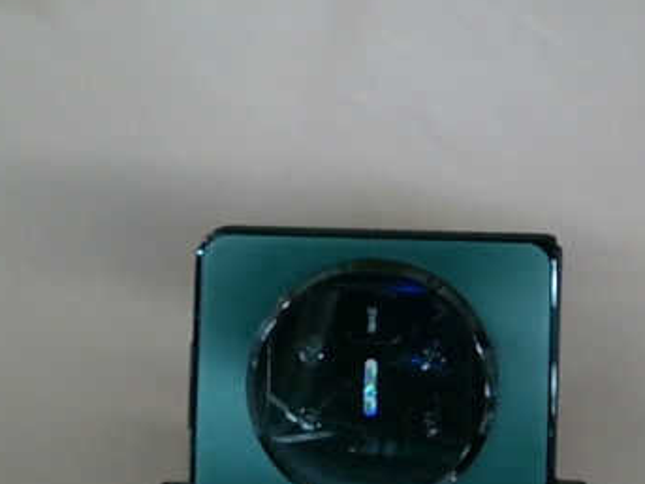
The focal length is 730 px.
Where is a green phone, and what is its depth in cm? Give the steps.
Position in the image: (369, 434)
Edges: (193, 452), (552, 460)
Size in the image = sqrt((552 - 193)^2 + (460 - 452)^2) = 359 px
Actual size: about 6.8 cm
Distance from the camera = focal length * actual size / size in the image = 730 * 6.8 / 359 = 13.8 cm
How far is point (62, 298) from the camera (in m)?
0.226
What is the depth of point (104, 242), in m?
0.224
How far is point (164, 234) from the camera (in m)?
0.224
